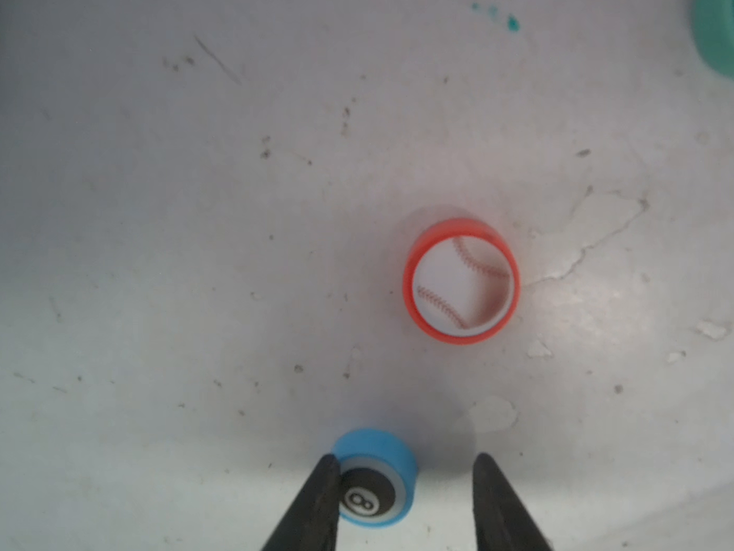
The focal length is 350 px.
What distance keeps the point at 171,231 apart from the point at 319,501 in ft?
0.227

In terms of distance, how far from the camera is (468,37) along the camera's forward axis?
6.8cm

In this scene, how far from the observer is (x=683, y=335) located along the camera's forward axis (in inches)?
2.96

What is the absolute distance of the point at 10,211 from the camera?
0.103m

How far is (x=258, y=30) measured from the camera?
0.251ft

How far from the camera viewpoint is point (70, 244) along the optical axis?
0.102 metres

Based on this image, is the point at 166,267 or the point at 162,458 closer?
the point at 166,267

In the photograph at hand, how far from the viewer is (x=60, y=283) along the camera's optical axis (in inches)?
4.20

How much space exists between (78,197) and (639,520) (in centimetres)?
17.1

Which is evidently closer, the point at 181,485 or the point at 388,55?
the point at 388,55

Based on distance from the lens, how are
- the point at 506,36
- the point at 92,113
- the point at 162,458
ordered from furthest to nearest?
the point at 162,458 → the point at 92,113 → the point at 506,36

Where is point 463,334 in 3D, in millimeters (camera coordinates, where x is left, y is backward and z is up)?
(-22, -79, -12)

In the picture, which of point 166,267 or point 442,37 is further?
point 166,267

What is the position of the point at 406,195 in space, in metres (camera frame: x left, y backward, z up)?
(-0.009, -0.080, 0.017)

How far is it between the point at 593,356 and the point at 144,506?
14.8 centimetres

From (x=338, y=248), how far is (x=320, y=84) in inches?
1.32

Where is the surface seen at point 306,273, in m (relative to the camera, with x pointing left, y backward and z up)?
(0.015, -0.091, 0.000)

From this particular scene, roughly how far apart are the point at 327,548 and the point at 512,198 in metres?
0.080

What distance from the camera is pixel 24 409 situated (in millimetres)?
125

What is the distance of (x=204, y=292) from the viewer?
0.323 ft

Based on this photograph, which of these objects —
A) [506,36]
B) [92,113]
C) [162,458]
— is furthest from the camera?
[162,458]

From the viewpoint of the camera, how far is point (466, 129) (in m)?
0.073

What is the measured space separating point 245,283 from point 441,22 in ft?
0.235
